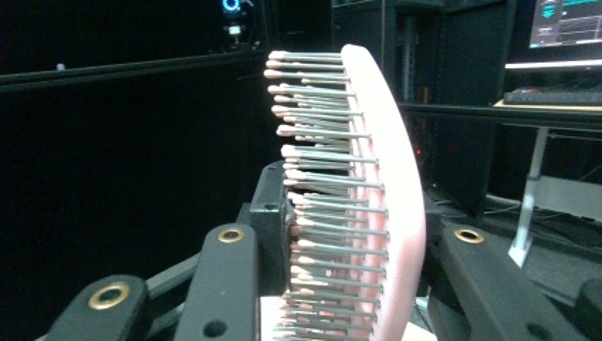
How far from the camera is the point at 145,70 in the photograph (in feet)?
3.227

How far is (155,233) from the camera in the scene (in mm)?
1169

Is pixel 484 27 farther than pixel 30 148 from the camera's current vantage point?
Yes

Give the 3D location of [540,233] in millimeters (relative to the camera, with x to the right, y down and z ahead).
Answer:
(1228, 326, 1568)

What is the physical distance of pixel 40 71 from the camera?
2.648 ft

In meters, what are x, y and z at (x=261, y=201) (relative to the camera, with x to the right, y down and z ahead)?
(-0.010, 0.008, 0.084)

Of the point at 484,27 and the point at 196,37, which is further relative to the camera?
the point at 484,27

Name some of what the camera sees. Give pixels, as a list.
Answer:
- hairbrush (369, 199)

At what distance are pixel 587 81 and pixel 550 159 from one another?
35.2 cm

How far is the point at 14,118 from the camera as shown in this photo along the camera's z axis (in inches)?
31.81

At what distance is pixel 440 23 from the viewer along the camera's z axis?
5.229ft

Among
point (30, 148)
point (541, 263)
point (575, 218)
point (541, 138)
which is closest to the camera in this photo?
point (30, 148)

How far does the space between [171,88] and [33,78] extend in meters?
0.376

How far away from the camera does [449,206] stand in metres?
1.858

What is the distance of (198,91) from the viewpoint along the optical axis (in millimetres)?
1165

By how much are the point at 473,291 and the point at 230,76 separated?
4.252 ft

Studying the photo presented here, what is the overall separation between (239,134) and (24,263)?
82.6 cm

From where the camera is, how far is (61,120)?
880 mm
